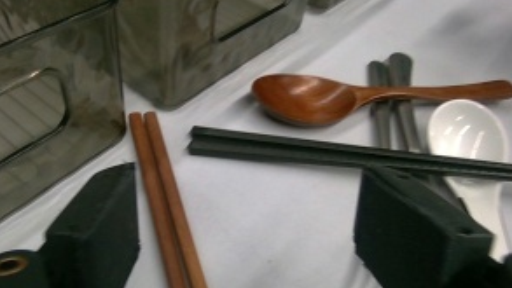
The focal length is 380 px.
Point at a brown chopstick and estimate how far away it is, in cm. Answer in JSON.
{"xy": [159, 178], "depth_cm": 18.9}
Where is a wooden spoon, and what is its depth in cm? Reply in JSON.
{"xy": [311, 100], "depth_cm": 22.0}
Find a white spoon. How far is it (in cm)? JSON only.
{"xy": [469, 135], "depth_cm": 21.5}
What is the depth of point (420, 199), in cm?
7.9
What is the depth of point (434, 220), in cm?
7.1
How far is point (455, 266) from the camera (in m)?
0.067
